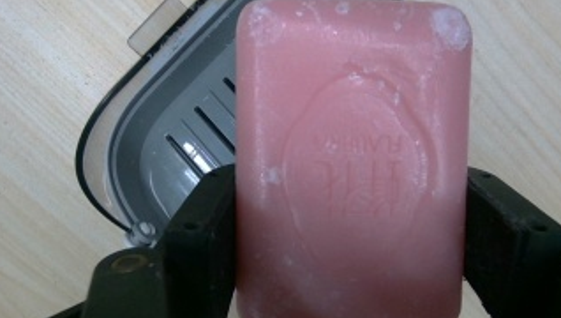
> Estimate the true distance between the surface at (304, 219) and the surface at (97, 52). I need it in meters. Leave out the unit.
0.147
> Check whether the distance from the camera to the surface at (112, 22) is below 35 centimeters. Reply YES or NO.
YES
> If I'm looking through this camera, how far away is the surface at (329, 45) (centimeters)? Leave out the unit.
7.7
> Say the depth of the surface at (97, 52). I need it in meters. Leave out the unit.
0.181
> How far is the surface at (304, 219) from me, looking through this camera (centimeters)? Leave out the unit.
8.1
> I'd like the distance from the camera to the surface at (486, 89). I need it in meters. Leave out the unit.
0.176
